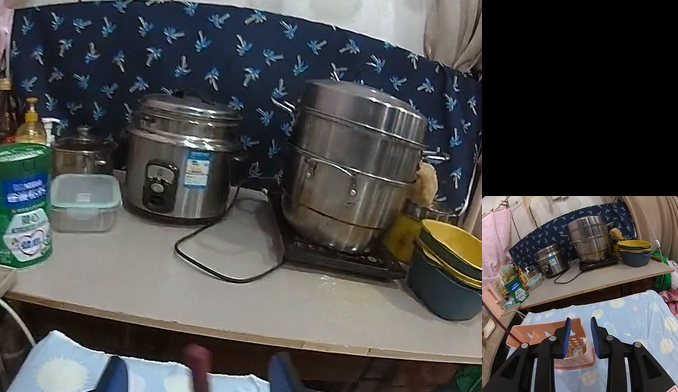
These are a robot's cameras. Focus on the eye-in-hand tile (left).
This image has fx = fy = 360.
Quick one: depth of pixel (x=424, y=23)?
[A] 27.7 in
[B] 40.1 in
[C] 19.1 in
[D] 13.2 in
B

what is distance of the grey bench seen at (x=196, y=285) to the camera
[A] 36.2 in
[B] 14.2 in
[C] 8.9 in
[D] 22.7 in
D

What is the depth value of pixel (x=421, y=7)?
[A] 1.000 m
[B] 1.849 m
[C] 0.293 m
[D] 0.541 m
A

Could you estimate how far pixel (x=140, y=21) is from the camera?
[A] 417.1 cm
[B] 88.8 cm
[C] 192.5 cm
B

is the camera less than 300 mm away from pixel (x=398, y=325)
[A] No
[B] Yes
A

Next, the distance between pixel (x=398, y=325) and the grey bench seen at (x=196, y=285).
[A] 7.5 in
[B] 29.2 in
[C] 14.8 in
C

